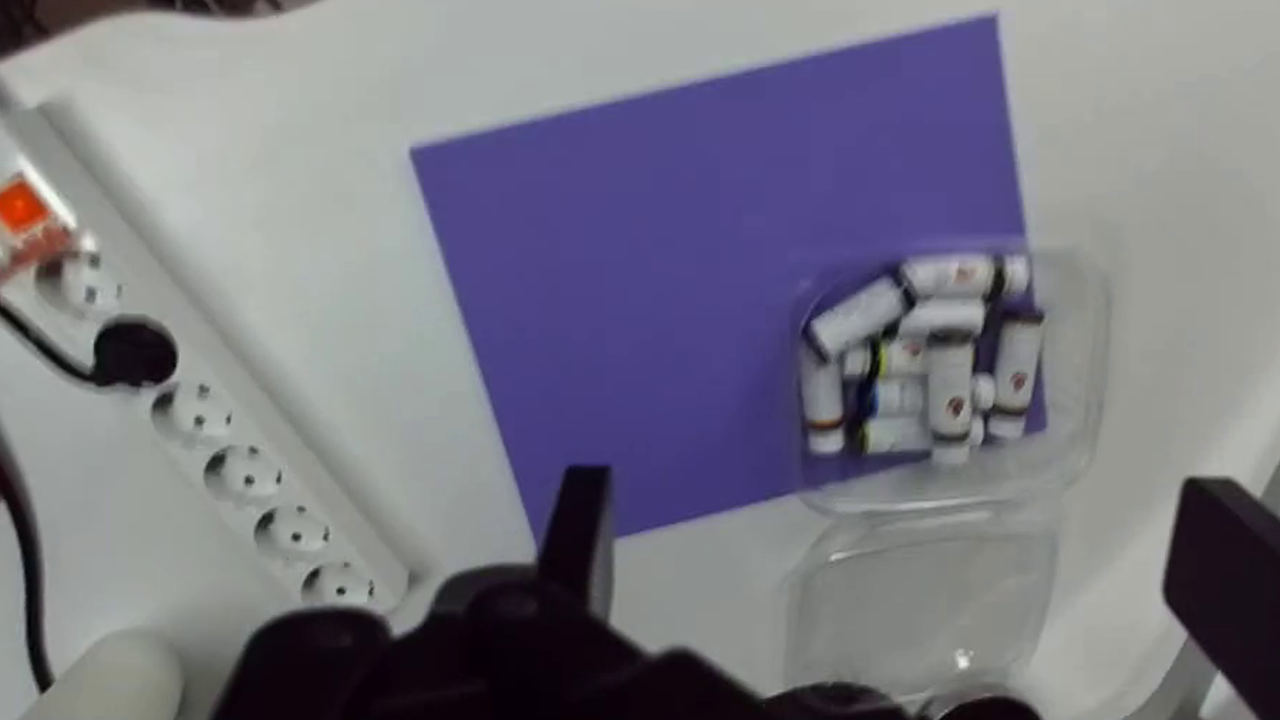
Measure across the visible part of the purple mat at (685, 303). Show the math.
True span ≈ 32.3 cm
Edges: (474, 352), (1023, 225)
Span in pixels = √((1023 − 474)² + (352 − 225)²) = 563 px
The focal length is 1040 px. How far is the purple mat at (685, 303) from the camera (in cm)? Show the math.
Depth = focal length × true span / span in pixels = 1040 × 32.3 / 563 = 59.7 cm
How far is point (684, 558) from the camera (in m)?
0.65
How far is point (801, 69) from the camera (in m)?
0.56
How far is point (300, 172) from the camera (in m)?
0.54
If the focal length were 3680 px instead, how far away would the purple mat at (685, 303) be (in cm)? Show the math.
Depth = focal length × true span / span in pixels = 3680 × 32.3 / 563 = 211.1 cm
